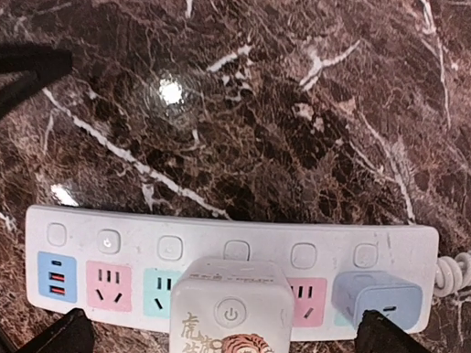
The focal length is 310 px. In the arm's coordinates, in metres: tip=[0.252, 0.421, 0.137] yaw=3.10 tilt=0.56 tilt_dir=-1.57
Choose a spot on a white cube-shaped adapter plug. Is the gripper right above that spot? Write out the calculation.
White cube-shaped adapter plug: at (231, 307)
Going straight down, the gripper lands at: (228, 302)
Gap right in the picture ≈ 0.001 m
Gap up in the picture ≈ -0.003 m
Picture right, in the arm's axes = (cos(yaw), sin(yaw)) = (cos(3.10), sin(3.10)) = (-0.999, 0.042)
Picture up, in the arm's axes = (-sin(yaw), cos(yaw)) = (-0.042, -0.999)
Move = gap right × picture right + gap up × picture up = 0.001 × (-0.999, 0.042) + (-0.003) × (-0.042, -0.999) = (-0.001, 0.003) m
New position = tip + move = (0.252, 0.421) + (-0.001, 0.003) = (0.251, 0.424) m
Distance to move = √((-0.001)² + 0.003²) = 0.003 m
Lined up (within 0.02 m)? 0.003 < 0.02, so yes
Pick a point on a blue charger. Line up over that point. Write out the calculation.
Blue charger: at (359, 292)
Going straight down, the gripper lands at: (228, 302)
Gap right in the picture ≈ 0.067 m
Gap up in the picture ≈ -0.004 m
Picture right, in the arm's axes = (cos(yaw), sin(yaw)) = (cos(3.10), sin(3.10)) = (-0.999, 0.042)
Picture up, in the arm's axes = (-sin(yaw), cos(yaw)) = (-0.042, -0.999)
Move = gap right × picture right + gap up × picture up = 0.067 × (-0.999, 0.042) + (-0.004) × (-0.042, -0.999) = (-0.067, 0.007) m
New position = tip + move = (0.252, 0.421) + (-0.067, 0.007) = (0.185, 0.428) m
Distance to move = √((-0.067)² + 0.007²) = 0.067 m
Lined up already (within 0.02 m)? 0.067 ≥ 0.02, so no
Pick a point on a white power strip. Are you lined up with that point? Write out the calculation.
White power strip: at (112, 264)
Going straight down, the gripper lands at: (228, 302)
Gap right in the picture ≈ -0.078 m
Gap up in the picture ≈ 0.003 m
Picture right, in the arm's axes = (cos(yaw), sin(yaw)) = (cos(3.10), sin(3.10)) = (-0.999, 0.042)
Picture up, in the arm's axes = (-sin(yaw), cos(yaw)) = (-0.042, -0.999)
Move = gap right × picture right + gap up × picture up = -0.078 × (-0.999, 0.042) + 0.003 × (-0.042, -0.999) = (0.078, -0.006) m
New position = tip + move = (0.252, 0.421) + (0.078, -0.006) = (0.330, 0.415) m
Distance to move = √(0.078² + (-0.006)²) = 0.078 m
Lined up (within 0.02 m)? 0.078 ≥ 0.02, so no
